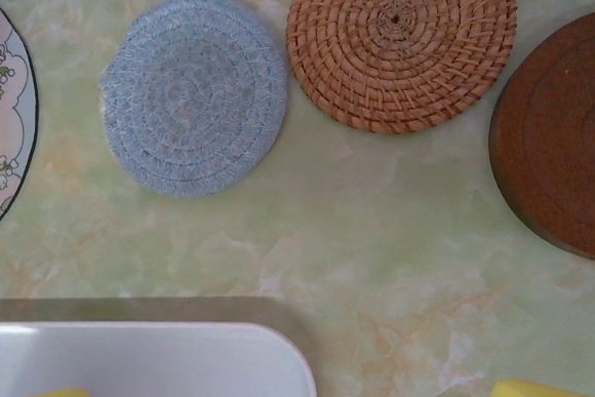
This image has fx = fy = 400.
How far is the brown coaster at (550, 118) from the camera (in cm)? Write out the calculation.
Physical size ≈ 8.9 cm
Edges: (548, 38), (548, 240)
Apparent size = 240 − 38 = 202 px
Distance from the camera = focal length × physical size ÷ apparent size = 400 × 8.9 ÷ 202 = 17.6 cm
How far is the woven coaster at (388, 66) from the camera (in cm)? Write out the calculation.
Physical size ≈ 9.9 cm
Edges: (291, 66), (504, 66)
Apparent size = 504 − 291 = 213 px
Distance from the camera = focal length × physical size ÷ apparent size = 400 × 9.9 ÷ 213 = 18.6 cm
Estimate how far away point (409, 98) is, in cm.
18.9
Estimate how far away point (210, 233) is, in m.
0.210
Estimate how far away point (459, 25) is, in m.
0.186
